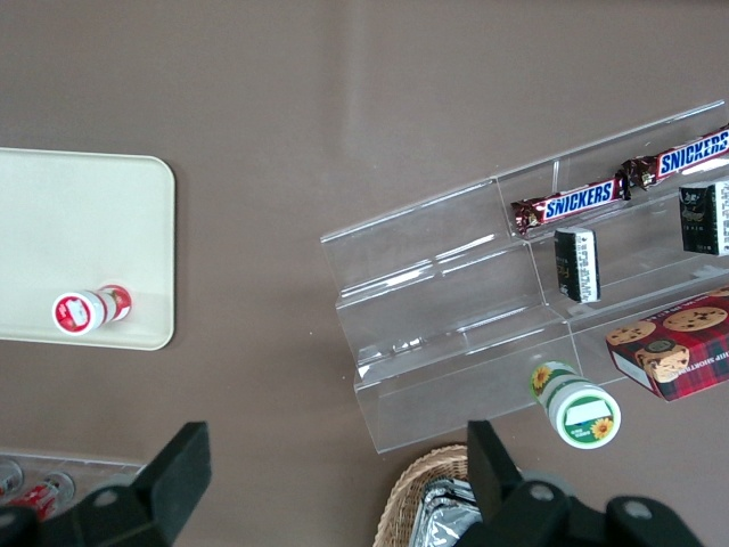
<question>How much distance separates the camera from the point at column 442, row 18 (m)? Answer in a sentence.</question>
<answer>Along the camera's viewing axis, the point at column 442, row 18 is 0.545 m out.</answer>
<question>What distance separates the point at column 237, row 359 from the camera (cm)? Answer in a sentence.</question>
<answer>Looking through the camera, the point at column 237, row 359 is about 62.0 cm away.</answer>
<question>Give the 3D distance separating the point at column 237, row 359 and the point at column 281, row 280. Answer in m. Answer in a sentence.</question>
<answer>The actual distance between the point at column 237, row 359 and the point at column 281, row 280 is close to 0.128 m.</answer>
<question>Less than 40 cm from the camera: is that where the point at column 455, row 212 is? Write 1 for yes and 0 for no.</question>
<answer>0</answer>
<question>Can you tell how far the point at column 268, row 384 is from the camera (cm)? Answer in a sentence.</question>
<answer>The camera is separated from the point at column 268, row 384 by 62.4 cm.</answer>
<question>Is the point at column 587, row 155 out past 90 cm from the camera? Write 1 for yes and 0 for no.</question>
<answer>0</answer>
